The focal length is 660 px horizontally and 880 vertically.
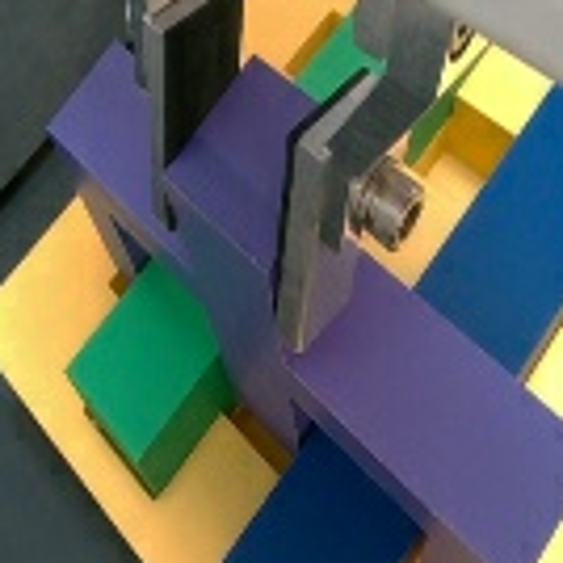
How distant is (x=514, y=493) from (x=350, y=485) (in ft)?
0.18

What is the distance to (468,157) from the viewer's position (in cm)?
29.0

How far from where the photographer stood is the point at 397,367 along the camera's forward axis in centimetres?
15.6

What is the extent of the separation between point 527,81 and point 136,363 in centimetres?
17.6

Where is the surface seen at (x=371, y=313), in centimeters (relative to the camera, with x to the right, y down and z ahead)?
(2.1, 0.6, 16.1)

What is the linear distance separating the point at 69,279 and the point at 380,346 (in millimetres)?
147

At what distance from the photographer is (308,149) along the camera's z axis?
0.361ft

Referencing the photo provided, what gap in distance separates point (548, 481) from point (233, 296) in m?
0.08

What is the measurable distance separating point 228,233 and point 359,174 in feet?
0.12

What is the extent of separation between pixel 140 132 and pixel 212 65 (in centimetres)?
5.3

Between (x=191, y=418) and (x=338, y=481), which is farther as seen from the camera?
(x=191, y=418)

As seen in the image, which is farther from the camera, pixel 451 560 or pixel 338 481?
pixel 338 481

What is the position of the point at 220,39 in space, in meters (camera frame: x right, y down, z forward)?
(-0.013, -0.038, 0.143)

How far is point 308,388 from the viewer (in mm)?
155

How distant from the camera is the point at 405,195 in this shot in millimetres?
110

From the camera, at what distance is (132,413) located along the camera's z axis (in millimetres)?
204

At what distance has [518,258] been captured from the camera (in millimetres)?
215

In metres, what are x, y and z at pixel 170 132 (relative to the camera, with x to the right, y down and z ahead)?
(-0.024, -0.024, 0.141)

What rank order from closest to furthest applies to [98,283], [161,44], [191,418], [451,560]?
[161,44] < [451,560] < [191,418] < [98,283]

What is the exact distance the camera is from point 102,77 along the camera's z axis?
199 millimetres

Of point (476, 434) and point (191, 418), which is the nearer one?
point (476, 434)

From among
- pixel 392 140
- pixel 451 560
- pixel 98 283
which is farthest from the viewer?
pixel 98 283

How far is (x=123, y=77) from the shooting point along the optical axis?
0.651 ft
